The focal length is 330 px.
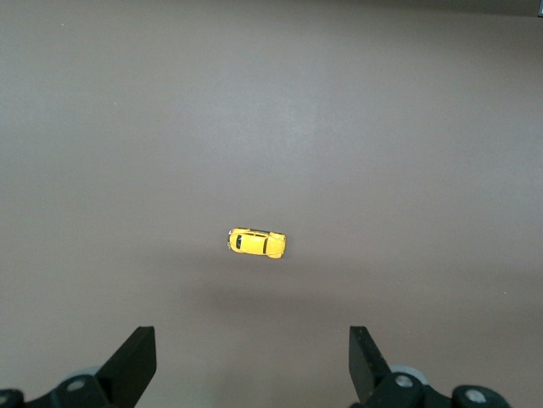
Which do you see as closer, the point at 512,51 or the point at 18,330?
the point at 512,51

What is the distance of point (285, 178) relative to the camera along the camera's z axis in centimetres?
63.1

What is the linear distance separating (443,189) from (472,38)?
28.3 centimetres

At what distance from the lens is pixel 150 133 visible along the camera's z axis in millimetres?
623

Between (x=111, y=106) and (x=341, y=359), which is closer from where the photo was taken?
(x=111, y=106)

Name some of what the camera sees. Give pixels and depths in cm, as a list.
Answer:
- car (257,244): 60.6 cm

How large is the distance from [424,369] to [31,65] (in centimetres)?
96.7

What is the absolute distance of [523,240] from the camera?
642mm

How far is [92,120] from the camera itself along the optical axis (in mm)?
621

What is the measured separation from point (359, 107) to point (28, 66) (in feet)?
2.053

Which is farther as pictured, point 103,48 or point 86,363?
point 86,363

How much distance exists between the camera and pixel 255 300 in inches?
25.66

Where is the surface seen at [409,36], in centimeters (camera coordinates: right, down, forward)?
(25.2, -31.9, 60.7)

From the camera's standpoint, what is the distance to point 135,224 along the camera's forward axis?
0.638 m

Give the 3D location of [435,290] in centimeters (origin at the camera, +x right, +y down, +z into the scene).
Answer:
(32.1, 16.4, 65.0)

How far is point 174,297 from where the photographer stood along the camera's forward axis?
65.1 centimetres

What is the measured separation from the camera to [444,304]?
25.69 inches

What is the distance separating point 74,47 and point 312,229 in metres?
0.564
